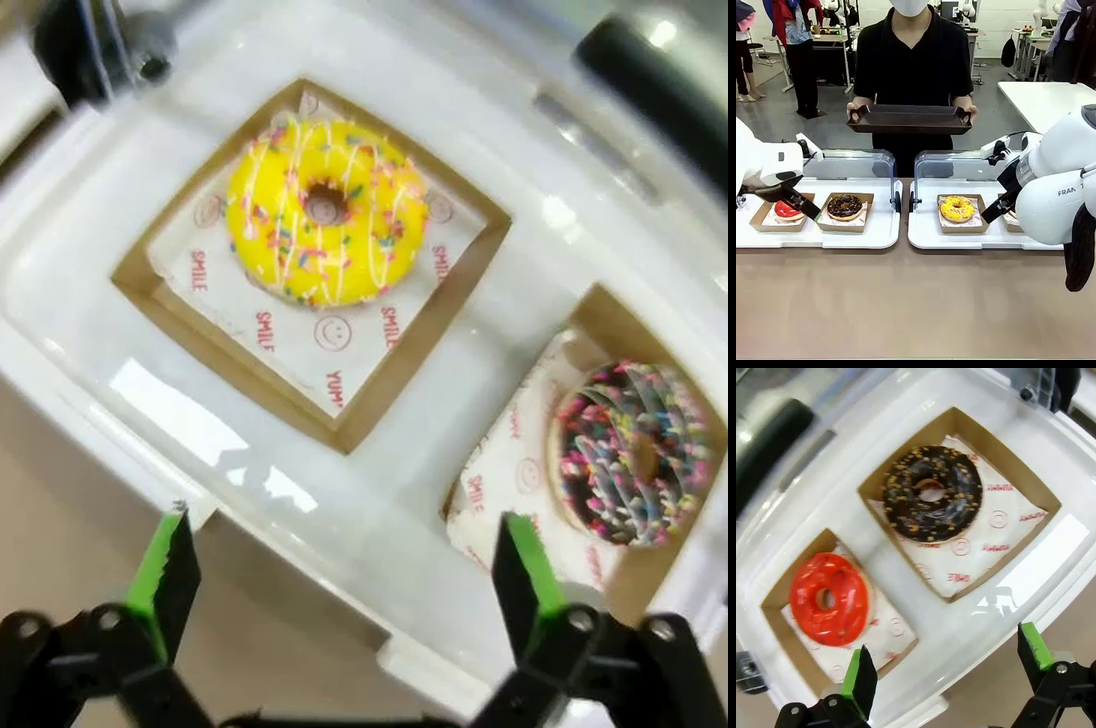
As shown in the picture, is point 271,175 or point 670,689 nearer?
point 670,689

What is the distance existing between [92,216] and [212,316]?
3.17 inches

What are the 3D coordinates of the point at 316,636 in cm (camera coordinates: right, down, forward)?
(-2.1, 13.1, 24.3)

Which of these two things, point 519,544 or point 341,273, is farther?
point 341,273

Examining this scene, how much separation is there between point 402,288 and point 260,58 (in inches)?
6.16

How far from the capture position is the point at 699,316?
310 mm

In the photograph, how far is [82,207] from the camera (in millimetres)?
240

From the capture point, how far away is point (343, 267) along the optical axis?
0.235 m

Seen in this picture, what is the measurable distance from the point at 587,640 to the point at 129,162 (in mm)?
271

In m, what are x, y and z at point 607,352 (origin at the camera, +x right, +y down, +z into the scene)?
(0.131, -0.007, 0.278)

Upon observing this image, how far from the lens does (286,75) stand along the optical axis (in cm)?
27.9

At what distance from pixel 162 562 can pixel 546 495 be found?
8.07 inches

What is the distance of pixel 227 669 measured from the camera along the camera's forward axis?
232mm

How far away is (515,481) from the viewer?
254mm

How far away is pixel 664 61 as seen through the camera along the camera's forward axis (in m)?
0.077

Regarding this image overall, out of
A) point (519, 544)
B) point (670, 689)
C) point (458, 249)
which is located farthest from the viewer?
point (458, 249)

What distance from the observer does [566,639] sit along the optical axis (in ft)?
0.282

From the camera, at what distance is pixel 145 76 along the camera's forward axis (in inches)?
8.88

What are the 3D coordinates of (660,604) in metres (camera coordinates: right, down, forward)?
(0.180, 0.141, 0.275)

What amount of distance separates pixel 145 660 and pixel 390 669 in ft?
0.571

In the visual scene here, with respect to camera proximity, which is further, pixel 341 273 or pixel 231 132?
pixel 231 132

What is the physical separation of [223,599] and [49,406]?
120mm

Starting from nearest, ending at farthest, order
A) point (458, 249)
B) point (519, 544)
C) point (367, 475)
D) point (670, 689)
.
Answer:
point (670, 689) < point (519, 544) < point (367, 475) < point (458, 249)
